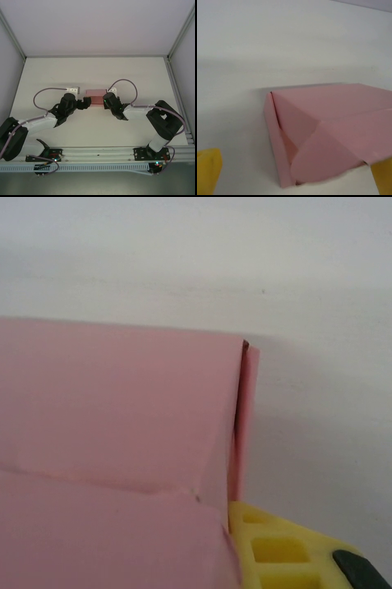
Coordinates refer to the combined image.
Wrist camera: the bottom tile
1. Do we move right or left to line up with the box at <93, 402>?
Left
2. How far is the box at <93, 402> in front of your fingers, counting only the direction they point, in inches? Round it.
About 3 inches
